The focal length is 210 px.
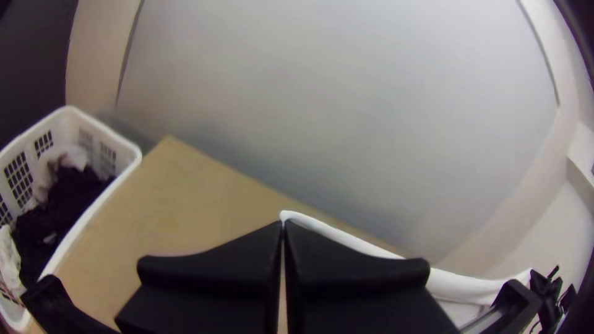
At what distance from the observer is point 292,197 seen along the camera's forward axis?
0.787 m

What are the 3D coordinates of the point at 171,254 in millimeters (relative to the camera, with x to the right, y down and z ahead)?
(-207, 156, 338)

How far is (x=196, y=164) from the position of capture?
1.802ft

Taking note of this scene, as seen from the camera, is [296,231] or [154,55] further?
[154,55]

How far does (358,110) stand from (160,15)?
71.7 cm

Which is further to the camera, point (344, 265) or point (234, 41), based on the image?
point (234, 41)

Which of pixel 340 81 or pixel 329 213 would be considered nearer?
pixel 340 81

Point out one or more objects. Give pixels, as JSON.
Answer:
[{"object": "white cloth", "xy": [346, 238]}]

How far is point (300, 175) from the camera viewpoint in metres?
0.734

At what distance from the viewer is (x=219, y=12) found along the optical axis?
1.537 feet

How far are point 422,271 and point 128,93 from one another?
0.929 metres

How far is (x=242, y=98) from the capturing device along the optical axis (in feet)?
2.008

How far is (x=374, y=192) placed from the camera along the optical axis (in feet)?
2.402

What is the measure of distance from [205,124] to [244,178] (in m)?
0.239

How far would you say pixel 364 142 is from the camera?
0.638 m

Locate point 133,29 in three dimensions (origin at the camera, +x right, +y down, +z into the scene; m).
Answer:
(-0.541, -0.516, 0.502)

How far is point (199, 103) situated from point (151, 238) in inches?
18.01

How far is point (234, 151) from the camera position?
28.05 inches
